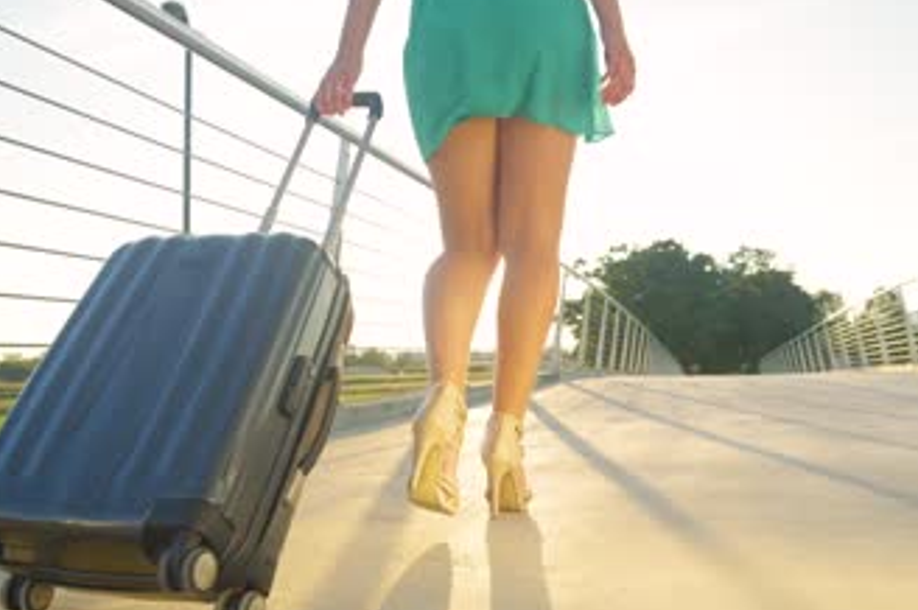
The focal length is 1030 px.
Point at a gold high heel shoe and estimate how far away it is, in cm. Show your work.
Position in the image: (438, 449)
Edges: (432, 510), (443, 381)
Span in pixels = √((443 − 432)² + (510 − 381)²) = 129 px
Actual span ≈ 24.1 cm
Depth = focal length × actual span ÷ span in pixels = 1030 × 24.1 ÷ 129 = 192.4 cm
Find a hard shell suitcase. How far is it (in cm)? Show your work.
Position in the image: (172, 423)
Edges: (15, 608), (379, 99)
Span in pixels = √((379 − 15)² + (608 − 99)²) = 626 px
Actual span ≈ 84.0 cm
Depth = focal length × actual span ÷ span in pixels = 1030 × 84.0 ÷ 626 = 138.2 cm
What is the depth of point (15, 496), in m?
1.33
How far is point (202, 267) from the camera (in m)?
1.54
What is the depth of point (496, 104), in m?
1.97
